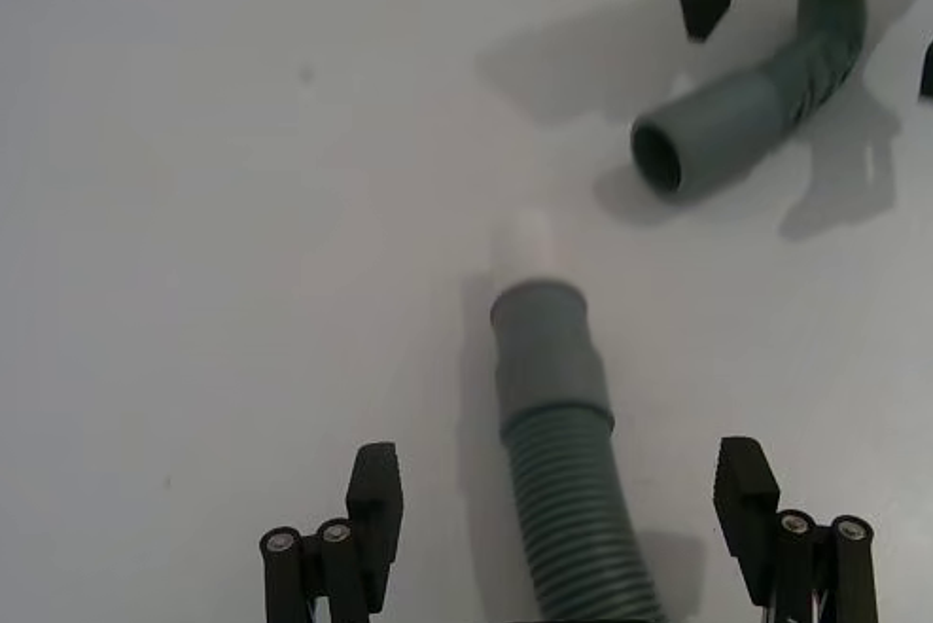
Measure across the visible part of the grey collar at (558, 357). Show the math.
Actual size ≈ 2.6 cm
Edge pixels: (496, 362), (596, 354)
Apparent size = √((596 − 496)² + (362 − 354)²) = 100 px
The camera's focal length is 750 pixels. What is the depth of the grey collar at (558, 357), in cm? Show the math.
Distance = focal length × actual size / apparent size = 750 × 2.6 / 100 = 19.5 cm
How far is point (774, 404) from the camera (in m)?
0.21
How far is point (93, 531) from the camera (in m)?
0.19
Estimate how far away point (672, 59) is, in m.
0.29
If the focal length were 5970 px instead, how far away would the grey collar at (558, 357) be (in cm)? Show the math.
Distance = focal length × actual size / apparent size = 5970 × 2.6 / 100 = 155.2 cm
